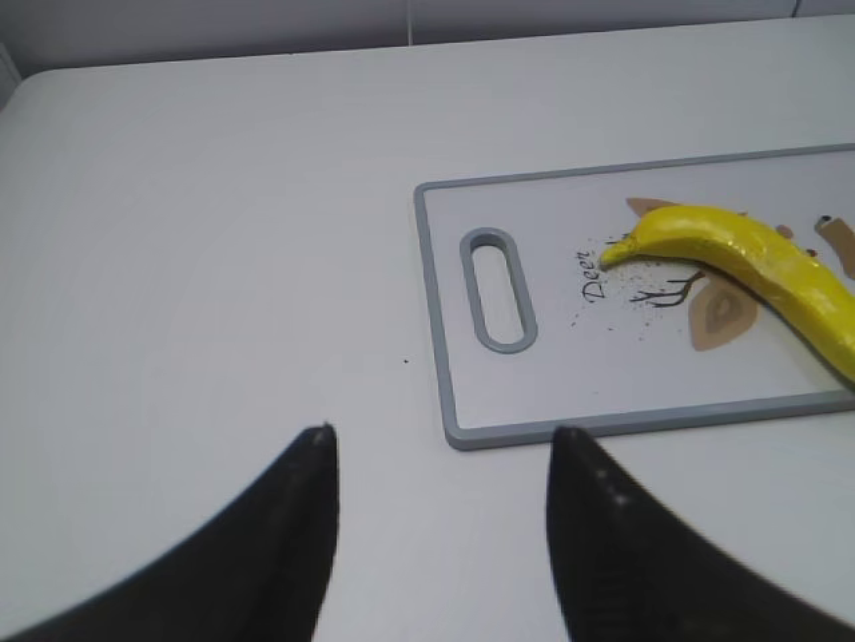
Would shoving the banana at (740, 246) rightward bring it closer to the middle of the picture?
A: no
B: yes
Answer: A
If the photo were flipped horizontally, which side would the banana at (740, 246) be on, right or left?
A: left
B: right
Answer: A
